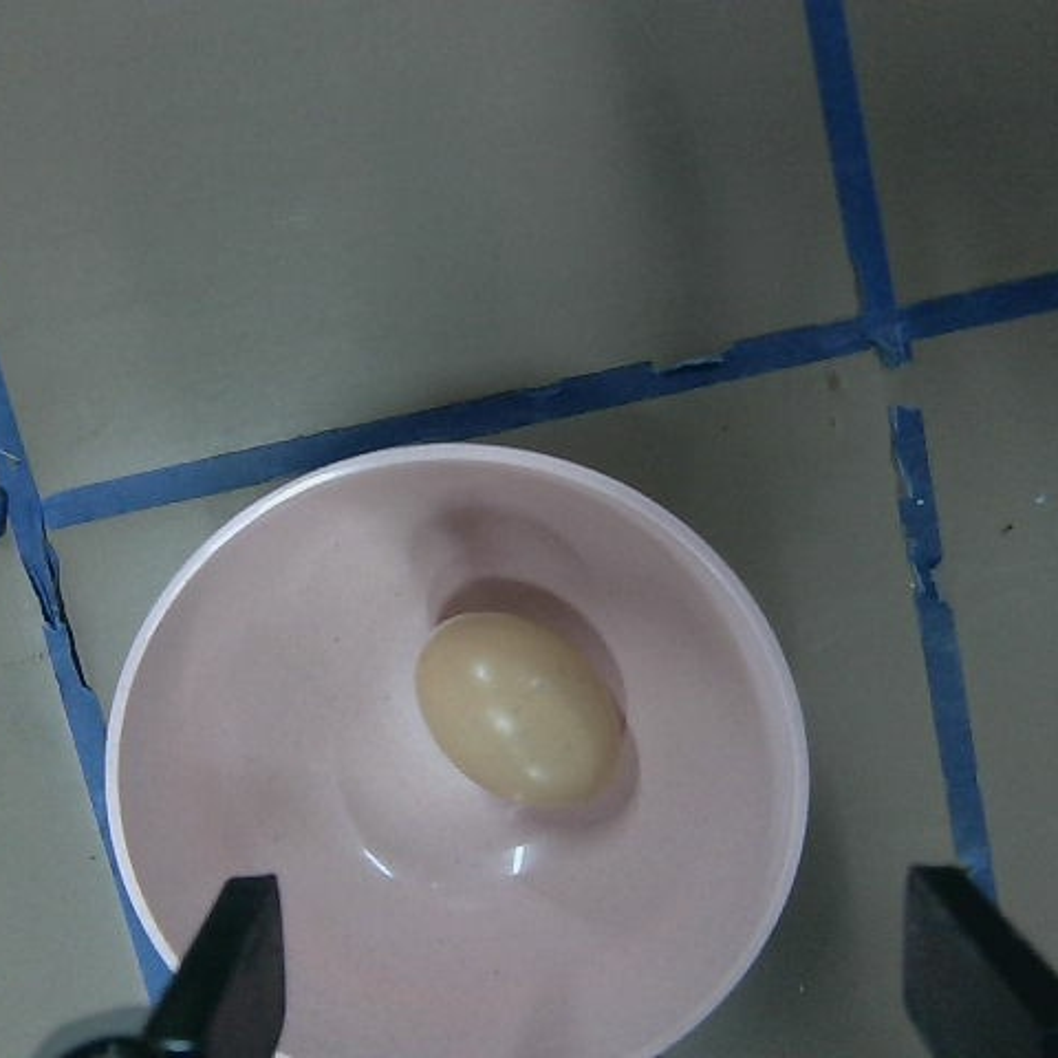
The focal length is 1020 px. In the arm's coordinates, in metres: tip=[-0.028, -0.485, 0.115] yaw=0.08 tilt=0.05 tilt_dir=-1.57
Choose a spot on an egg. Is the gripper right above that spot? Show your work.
Egg: at (523, 715)
Where the gripper would land: (559, 716)
Gap right in the picture ≈ -0.009 m
Gap up in the picture ≈ 0.001 m
Picture right, in the arm's axes = (cos(yaw), sin(yaw)) = (cos(0.08), sin(0.08)) = (0.997, 0.080)
Picture up, in the arm's axes = (-sin(yaw), cos(yaw)) = (-0.080, 0.997)
Move = gap right × picture right + gap up × picture up = -0.009 × (0.997, 0.080) + 0.001 × (-0.080, 0.997) = (-0.009, 0.000) m
New position = tip + move = (-0.028, -0.485) + (-0.009, 0.000) = (-0.037, -0.485) m
Distance to move = √((-0.009)² + 0.000²) = 0.009 m
Lined up (within 0.02 m)? 0.009 < 0.02, so yes
